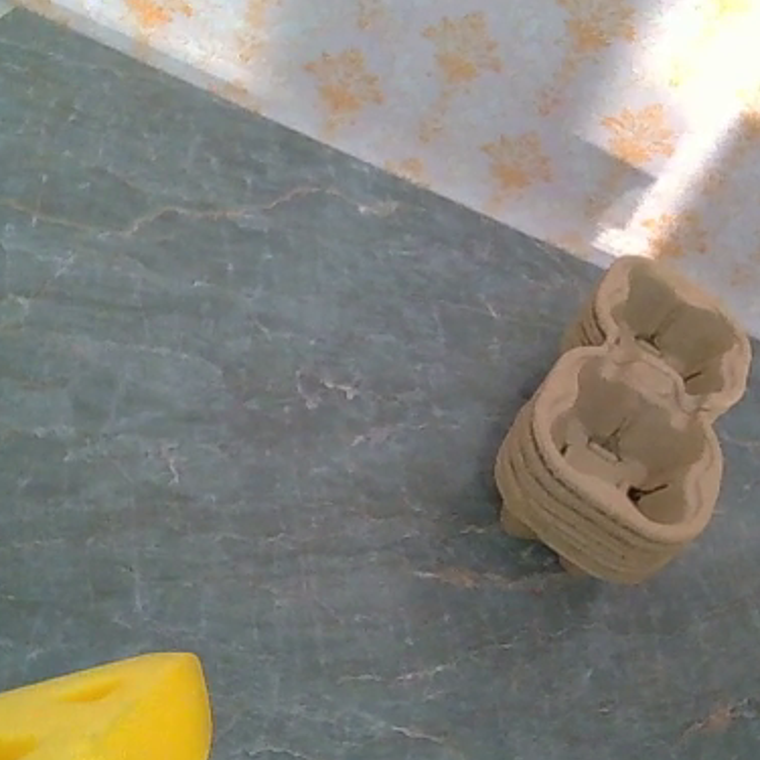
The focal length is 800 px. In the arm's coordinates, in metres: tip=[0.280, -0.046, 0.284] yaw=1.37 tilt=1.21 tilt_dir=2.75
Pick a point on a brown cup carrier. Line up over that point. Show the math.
Brown cup carrier: pixel (582, 434)
Spot straight below the gripper: below the picture
Offset right in the picture ≈ 0.156 m
Offset up in the picture ≈ 0.247 m
Picture right, in the arm's axes = (cos(yaw), sin(yaw)) = (cos(1.37), sin(1.37)) = (0.199, 0.980)
Picture up, in the arm's axes = (-sin(yaw), cos(yaw)) = (-0.980, 0.199)
Move = offset right × picture right + offset up × picture up = 0.156 × (0.199, 0.980) + 0.247 × (-0.980, 0.199) = (-0.211, 0.202) m
Goal = tip + move = (0.280, -0.046) + (-0.211, 0.202) = (0.069, 0.156) m
Distance to move = √((-0.211)² + 0.202²) = 0.292 m
Lined up already (within 0.02 m)? 0.292 ≥ 0.02, so no
